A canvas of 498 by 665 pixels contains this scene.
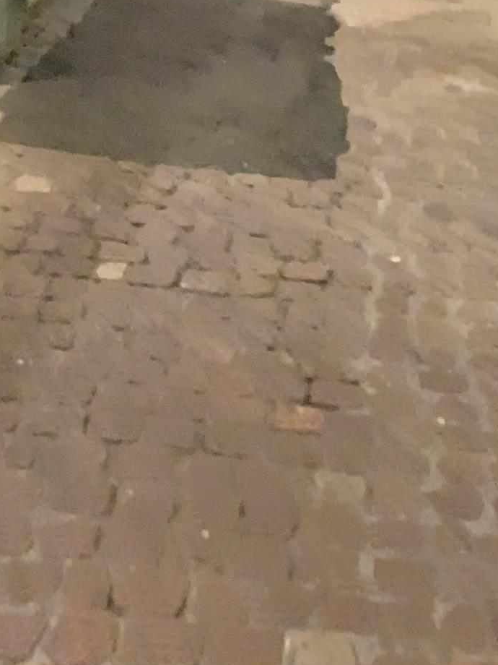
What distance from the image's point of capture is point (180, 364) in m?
2.32

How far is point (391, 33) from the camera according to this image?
4.58 meters

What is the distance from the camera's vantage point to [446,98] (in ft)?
12.8

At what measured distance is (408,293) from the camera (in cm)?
266

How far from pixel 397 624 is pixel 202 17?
133 inches

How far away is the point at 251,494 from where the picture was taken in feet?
6.42

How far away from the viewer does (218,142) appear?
3427 millimetres

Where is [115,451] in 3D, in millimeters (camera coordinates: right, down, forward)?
(-236, 211, 2035)

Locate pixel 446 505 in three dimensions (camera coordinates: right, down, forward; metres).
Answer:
(0.34, 0.30, 1.96)

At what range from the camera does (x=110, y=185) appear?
3.09 metres

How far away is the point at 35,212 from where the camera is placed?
2913 millimetres

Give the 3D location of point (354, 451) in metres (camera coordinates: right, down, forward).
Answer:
(0.19, 0.22, 2.09)

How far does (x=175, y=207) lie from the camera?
9.85 ft
